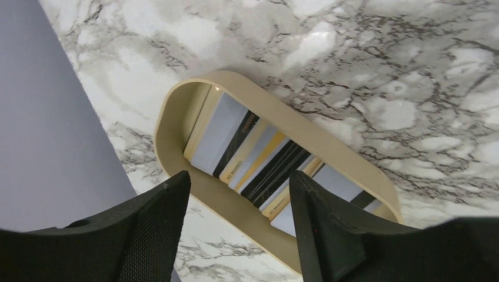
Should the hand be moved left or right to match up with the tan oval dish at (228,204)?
Left!
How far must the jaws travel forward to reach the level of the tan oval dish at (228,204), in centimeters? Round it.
Roughly 2cm.
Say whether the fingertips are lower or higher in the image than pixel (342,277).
Higher.
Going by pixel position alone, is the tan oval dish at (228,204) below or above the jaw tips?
Below.
